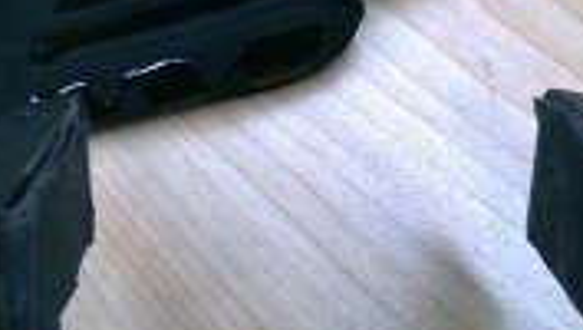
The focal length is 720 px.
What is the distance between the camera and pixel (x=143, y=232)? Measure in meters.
Estimated at 0.120 m.
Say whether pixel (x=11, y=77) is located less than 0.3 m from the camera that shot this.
yes
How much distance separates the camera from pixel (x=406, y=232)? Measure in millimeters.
Estimated at 123 mm.
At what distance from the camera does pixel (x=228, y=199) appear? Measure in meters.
Pixel (x=228, y=199) sits about 0.123 m away.
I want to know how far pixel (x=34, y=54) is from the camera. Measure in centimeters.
It's about 12.4 cm away.
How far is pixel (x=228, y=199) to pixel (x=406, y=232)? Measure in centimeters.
approx 3.0 cm
